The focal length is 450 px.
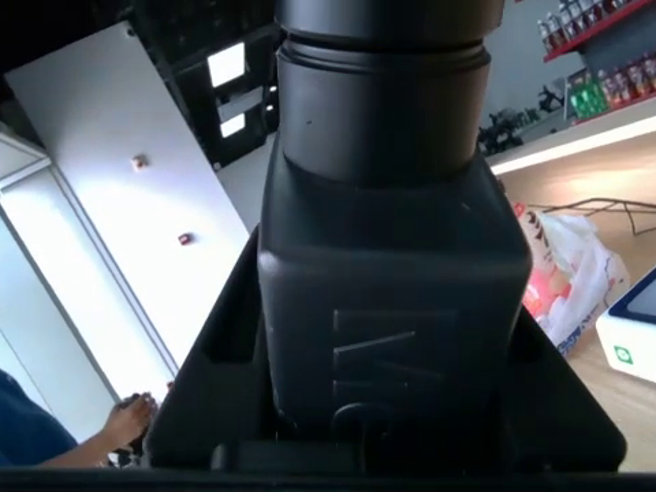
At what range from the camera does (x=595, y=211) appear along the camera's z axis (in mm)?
901

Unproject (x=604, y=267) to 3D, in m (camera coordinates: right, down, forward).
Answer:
(0.344, 0.026, 0.551)

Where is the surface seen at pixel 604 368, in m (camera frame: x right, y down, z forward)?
(0.311, 0.138, 0.498)

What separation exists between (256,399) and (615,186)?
0.96 meters

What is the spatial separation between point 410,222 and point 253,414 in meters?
0.04

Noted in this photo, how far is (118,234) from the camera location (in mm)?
3781

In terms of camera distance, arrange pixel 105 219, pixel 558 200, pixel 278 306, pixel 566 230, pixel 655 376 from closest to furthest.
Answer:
pixel 278 306, pixel 655 376, pixel 566 230, pixel 558 200, pixel 105 219

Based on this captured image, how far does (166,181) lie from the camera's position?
3.89 metres

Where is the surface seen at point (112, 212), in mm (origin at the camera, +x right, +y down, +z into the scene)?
(-1834, -284, 3783)

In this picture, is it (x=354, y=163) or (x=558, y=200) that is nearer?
(x=354, y=163)

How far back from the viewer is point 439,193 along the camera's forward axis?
0.07m

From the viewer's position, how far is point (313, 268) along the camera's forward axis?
0.188ft

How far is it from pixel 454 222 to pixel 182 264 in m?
4.06

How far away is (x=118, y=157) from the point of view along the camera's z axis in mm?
3830

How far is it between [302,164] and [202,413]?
1.65 inches

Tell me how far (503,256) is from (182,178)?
13.362 ft

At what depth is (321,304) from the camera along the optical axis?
60 millimetres

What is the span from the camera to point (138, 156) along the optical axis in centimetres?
386.9

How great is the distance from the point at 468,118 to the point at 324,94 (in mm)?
21

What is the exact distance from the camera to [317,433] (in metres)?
0.07

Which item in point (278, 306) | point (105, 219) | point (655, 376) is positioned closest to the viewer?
point (278, 306)

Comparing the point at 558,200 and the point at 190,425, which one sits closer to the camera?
the point at 190,425

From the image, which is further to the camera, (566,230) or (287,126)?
(566,230)
